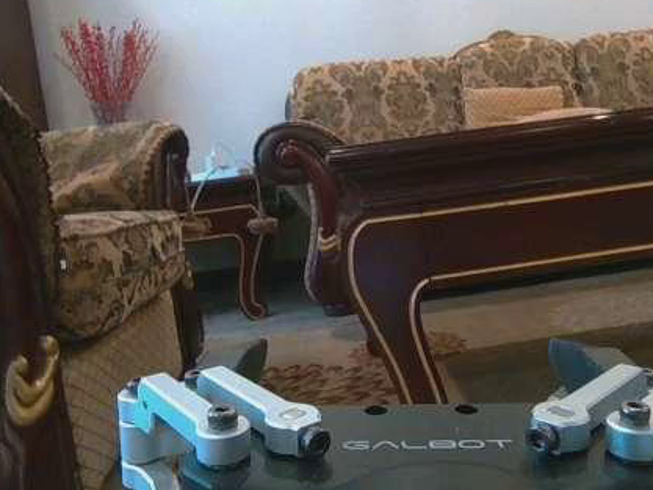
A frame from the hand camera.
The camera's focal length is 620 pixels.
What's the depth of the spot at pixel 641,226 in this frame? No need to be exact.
Roughly 87 centimeters
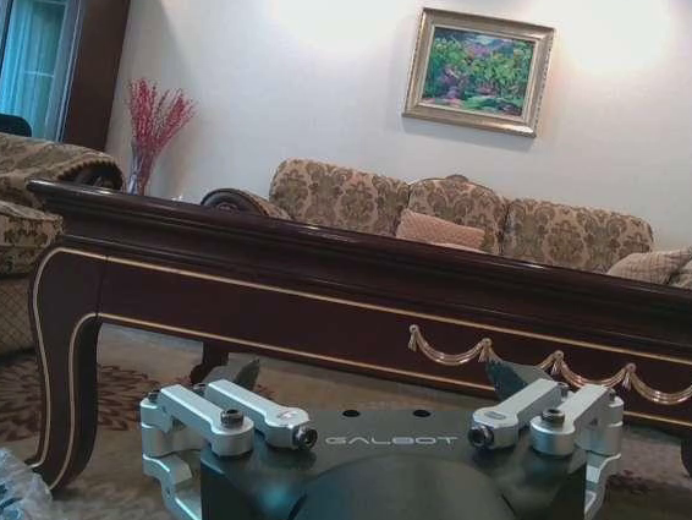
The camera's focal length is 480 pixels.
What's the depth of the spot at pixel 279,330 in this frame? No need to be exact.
Roughly 76 centimeters
